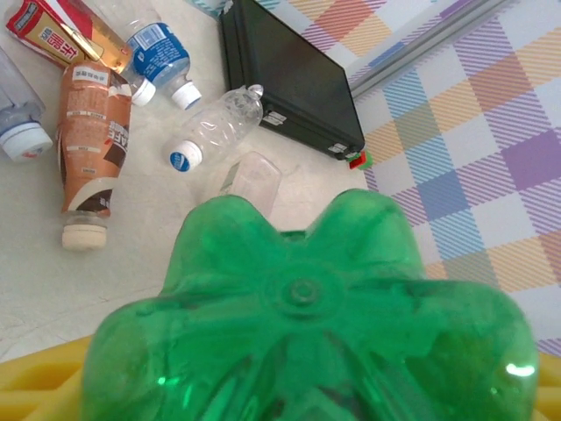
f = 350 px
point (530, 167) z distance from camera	64.1 cm
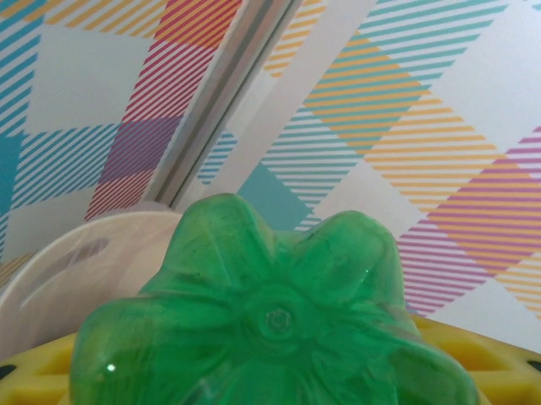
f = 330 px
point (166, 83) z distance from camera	32.2 cm
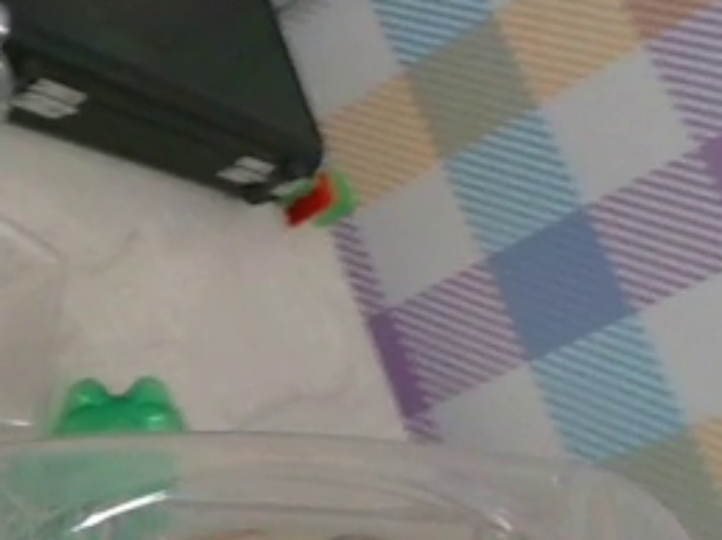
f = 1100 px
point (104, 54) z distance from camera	54.5 cm
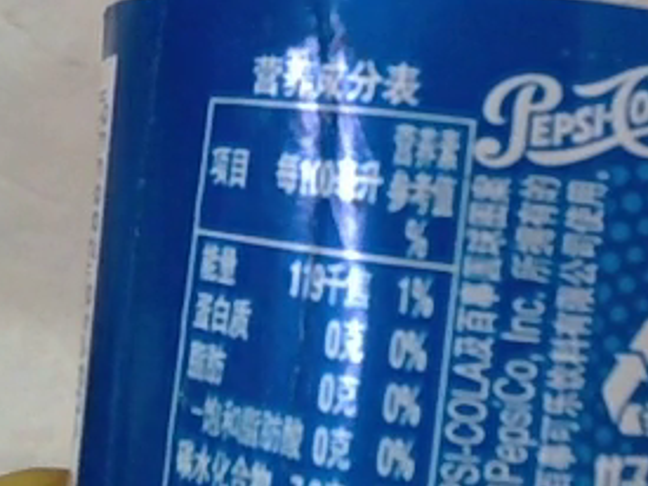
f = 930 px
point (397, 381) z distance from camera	5.1 cm
